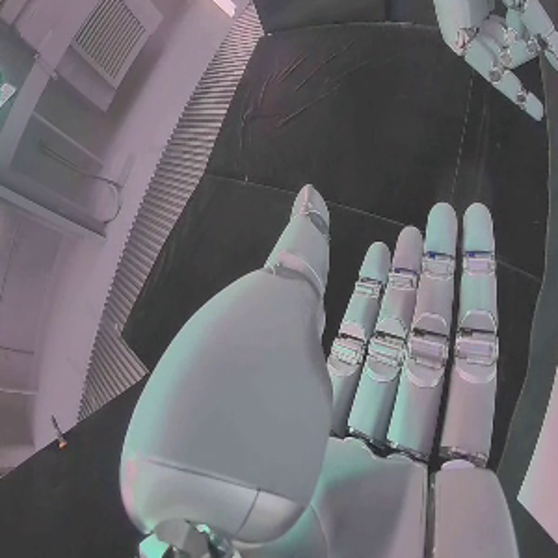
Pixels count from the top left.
Need depth of pixel column 439, row 157 from the camera. Answer in cm. Reply in plain English.
Measured from the camera, pixel column 439, row 157 is 63.0 cm away.
Estimate depth: pixel column 387, row 190. Answer in cm. Reply in plain English.
The distance from the camera to pixel column 387, row 190 is 69.5 cm.
What's the range from the camera to pixel column 84, row 458? Answer in cm. Reply in plain English.
The camera is separated from pixel column 84, row 458 by 56.2 cm.
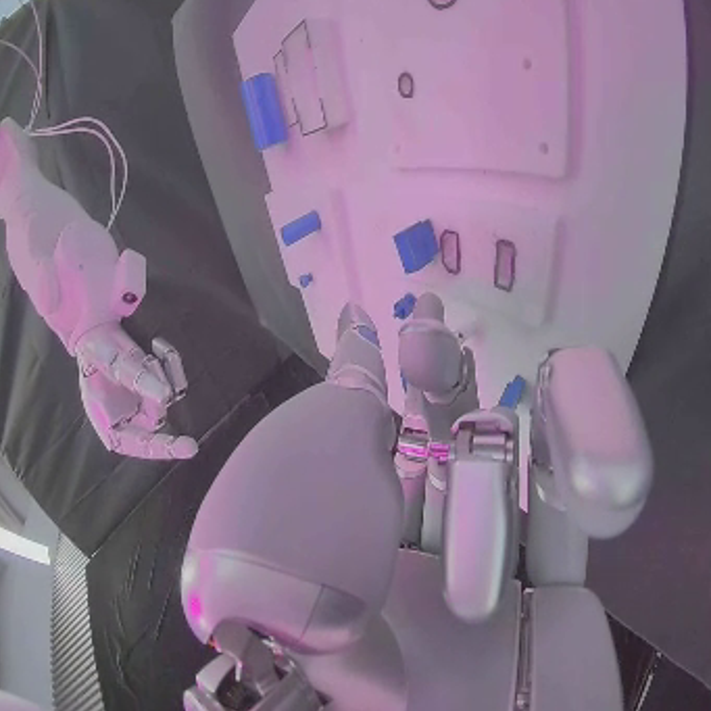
Need depth of pixel column 386, row 259 from the camera. Answer in cm. Reply in plain English.
Measured from the camera, pixel column 386, row 259 is 22.8 cm away.
Estimate depth: pixel column 432, row 265. Answer in cm. Reply in plain English.
The distance from the camera to pixel column 432, row 265 is 18.7 cm.
What's the range from the camera to pixel column 217, row 132? Answer in cm. Reply in plain English.
The camera is separated from pixel column 217, row 132 by 40.0 cm.
